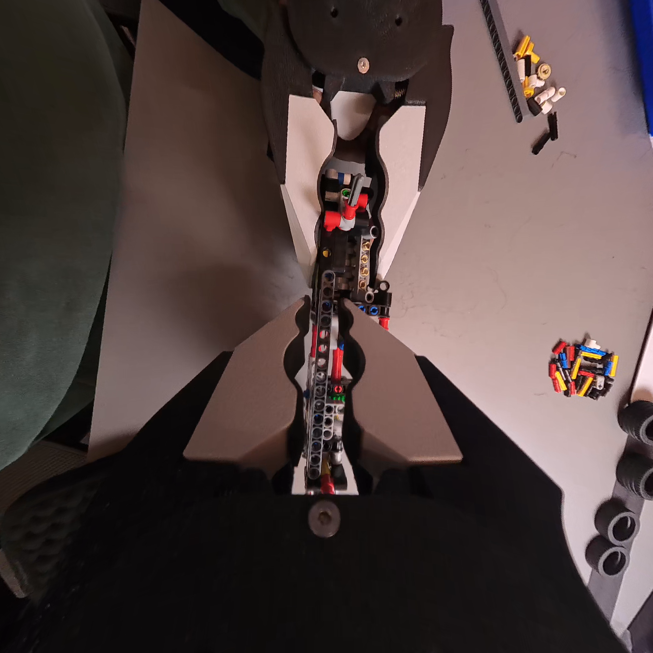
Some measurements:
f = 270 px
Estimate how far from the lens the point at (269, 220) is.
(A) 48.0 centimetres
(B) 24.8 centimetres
B
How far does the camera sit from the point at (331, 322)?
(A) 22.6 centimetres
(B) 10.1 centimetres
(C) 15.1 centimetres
C
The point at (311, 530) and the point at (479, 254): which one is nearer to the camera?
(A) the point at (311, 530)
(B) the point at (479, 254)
A
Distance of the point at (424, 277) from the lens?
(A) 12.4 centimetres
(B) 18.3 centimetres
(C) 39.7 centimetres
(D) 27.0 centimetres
D
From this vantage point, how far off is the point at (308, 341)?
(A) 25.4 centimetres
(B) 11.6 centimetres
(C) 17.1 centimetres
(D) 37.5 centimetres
A
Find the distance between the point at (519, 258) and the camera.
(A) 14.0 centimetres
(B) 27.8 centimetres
B
